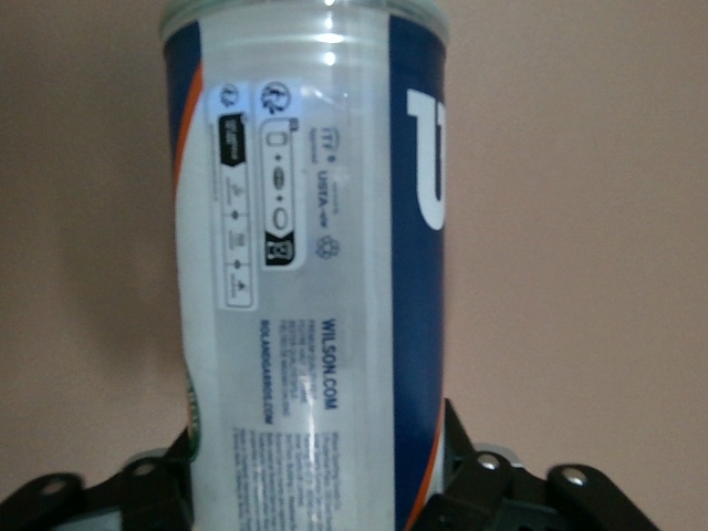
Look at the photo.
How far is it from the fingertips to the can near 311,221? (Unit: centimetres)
10.3
